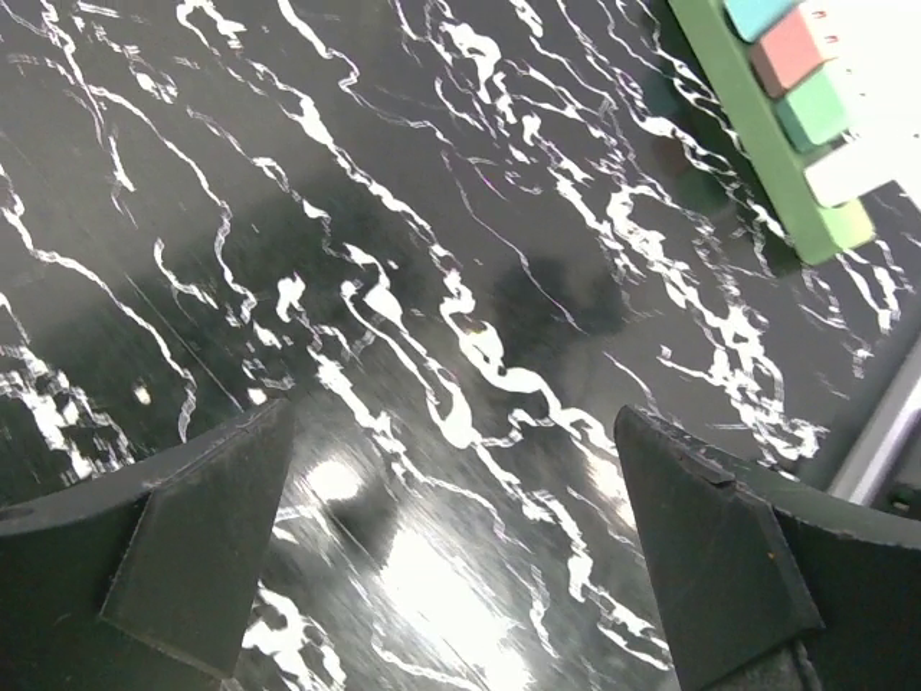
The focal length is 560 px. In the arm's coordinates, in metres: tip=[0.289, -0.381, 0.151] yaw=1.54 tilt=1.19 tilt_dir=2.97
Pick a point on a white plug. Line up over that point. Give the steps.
White plug: at (849, 170)
Spot straight below the gripper: (364, 469)
Offset right in the picture ≈ 0.291 m
Offset up in the picture ≈ 0.196 m
Picture right, in the arm's axes = (cos(yaw), sin(yaw)) = (cos(1.54), sin(1.54)) = (0.031, 1.000)
Picture up, in the arm's axes = (-sin(yaw), cos(yaw)) = (-1.000, 0.031)
Move = offset right × picture right + offset up × picture up = 0.291 × (0.031, 1.000) + 0.196 × (-1.000, 0.031) = (-0.187, 0.297) m
New position = tip + move = (0.289, -0.381) + (-0.187, 0.297) = (0.102, -0.084) m
Distance to move = √((-0.187)² + 0.297²) = 0.351 m
Lined up before the move (within 0.02 m)? 0.351 ≥ 0.02, so no
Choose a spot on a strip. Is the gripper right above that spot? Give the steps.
Strip: at (737, 123)
Spot straight below the gripper: (364, 469)
Offset right in the picture ≈ 0.259 m
Offset up in the picture ≈ 0.263 m
Picture right, in the arm's axes = (cos(yaw), sin(yaw)) = (cos(1.54), sin(1.54)) = (0.031, 1.000)
Picture up, in the arm's axes = (-sin(yaw), cos(yaw)) = (-1.000, 0.031)
Move = offset right × picture right + offset up × picture up = 0.259 × (0.031, 1.000) + 0.263 × (-1.000, 0.031) = (-0.255, 0.267) m
New position = tip + move = (0.289, -0.381) + (-0.255, 0.267) = (0.034, -0.114) m
Distance to move = √((-0.255)² + 0.267²) = 0.369 m
Lined up (within 0.02 m)? 0.369 ≥ 0.02, so no
